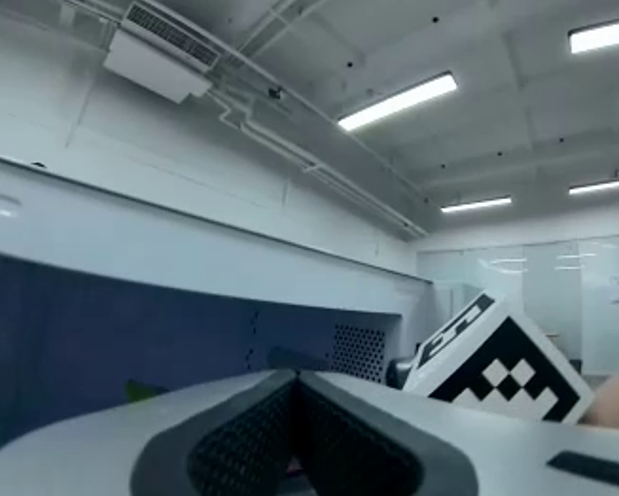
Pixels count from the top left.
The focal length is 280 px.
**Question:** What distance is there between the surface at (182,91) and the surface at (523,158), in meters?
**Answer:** 5.03 meters

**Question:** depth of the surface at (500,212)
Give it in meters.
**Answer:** 5.01 meters

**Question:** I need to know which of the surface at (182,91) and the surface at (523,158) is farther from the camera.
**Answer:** The surface at (523,158)

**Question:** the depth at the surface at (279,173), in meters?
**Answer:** 3.68 meters

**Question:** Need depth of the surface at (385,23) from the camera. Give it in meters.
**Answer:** 2.27 meters

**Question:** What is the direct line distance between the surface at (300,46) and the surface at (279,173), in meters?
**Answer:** 1.58 meters

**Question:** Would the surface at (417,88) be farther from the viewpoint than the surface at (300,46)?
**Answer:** No

